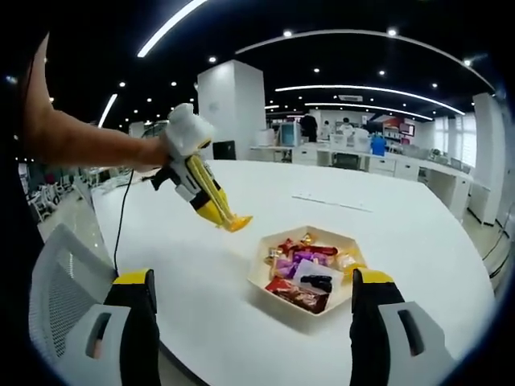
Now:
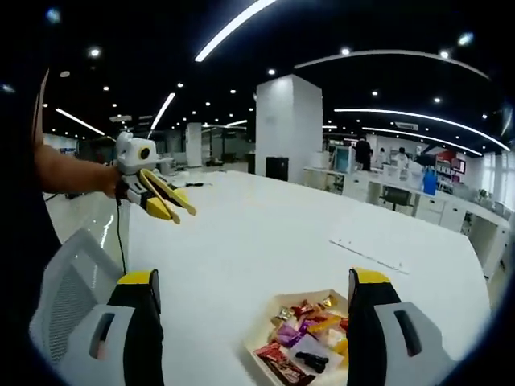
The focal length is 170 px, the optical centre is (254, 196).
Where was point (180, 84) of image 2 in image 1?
[122, 84]
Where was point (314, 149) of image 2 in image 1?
[258, 129]
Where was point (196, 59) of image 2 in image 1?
[138, 55]
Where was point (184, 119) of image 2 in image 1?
[126, 120]
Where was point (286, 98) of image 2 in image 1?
[228, 83]
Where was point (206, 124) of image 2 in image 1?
[148, 121]
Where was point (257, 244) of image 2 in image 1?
hidden
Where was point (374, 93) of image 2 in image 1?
[316, 70]
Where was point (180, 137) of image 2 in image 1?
hidden
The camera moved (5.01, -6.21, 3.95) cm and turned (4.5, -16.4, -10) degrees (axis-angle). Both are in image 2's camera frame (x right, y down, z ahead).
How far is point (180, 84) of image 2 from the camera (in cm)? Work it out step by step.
Same point in image 1: (122, 84)
Lens distortion: too large to triangulate
Depth ≈ 319.5 cm
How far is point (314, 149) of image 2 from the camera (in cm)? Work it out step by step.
Same point in image 1: (258, 129)
Lens distortion: small
Corrected for the turn = (258, 129) rotated by (-4.5, 16.4, 10) degrees = (318, 147)
Parallax in x = 318 - 314 = 4 px, too small to triangulate
Depth ≈ 321.4 cm
